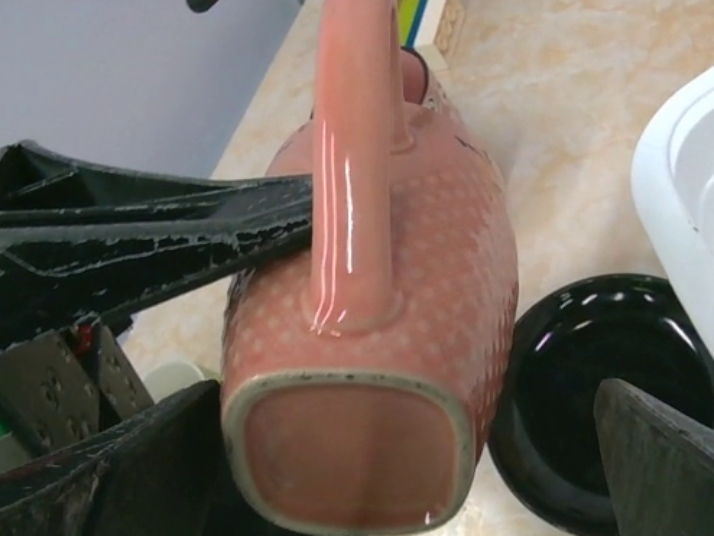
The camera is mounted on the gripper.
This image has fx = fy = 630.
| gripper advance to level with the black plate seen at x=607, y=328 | 14.7cm |
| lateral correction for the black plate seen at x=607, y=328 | right |
